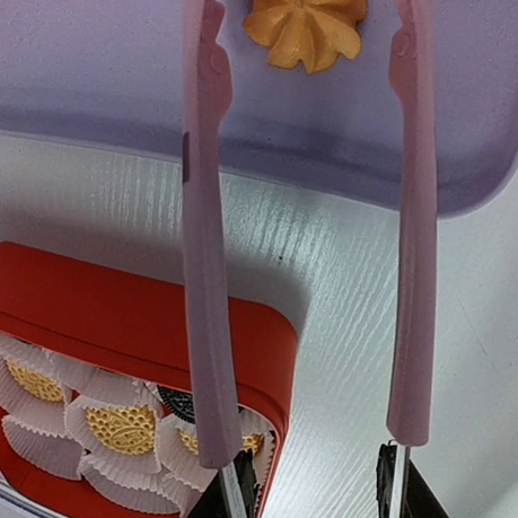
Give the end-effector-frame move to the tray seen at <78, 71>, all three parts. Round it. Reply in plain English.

Should be 10 centimetres to the left, 11 centimetres up and 9 centimetres forward.

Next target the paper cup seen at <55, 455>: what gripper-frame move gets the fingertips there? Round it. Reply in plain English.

Approximately 19 centimetres to the left, 13 centimetres down and 8 centimetres forward.

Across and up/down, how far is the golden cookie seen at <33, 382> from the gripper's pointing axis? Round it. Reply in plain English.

Aligning the claw with the golden cookie seen at <33, 382> in the end effector's frame takes 18 centimetres to the left and 6 centimetres down.

